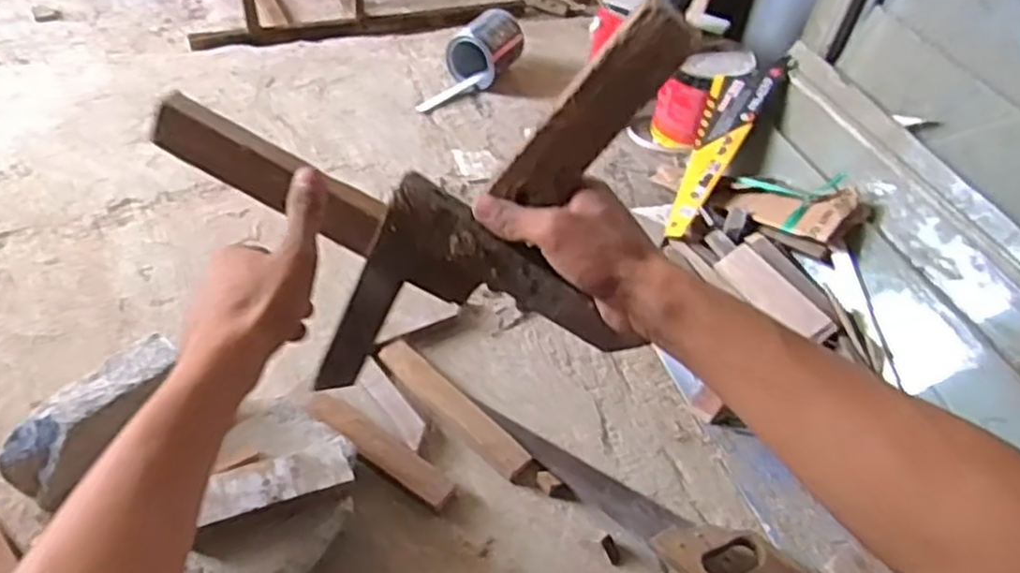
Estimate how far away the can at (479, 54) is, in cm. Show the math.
Edges: (451, 81), (516, 19)
Physical size ~ 17.7 cm
Size in the image = sqrt((516 - 451)**2 + (81 - 19)**2) = 90 px
Focal length ~ 740 px
Distance from the camera = focal length * physical size / size in the image = 740 * 17.7 / 90 = 145.5 cm
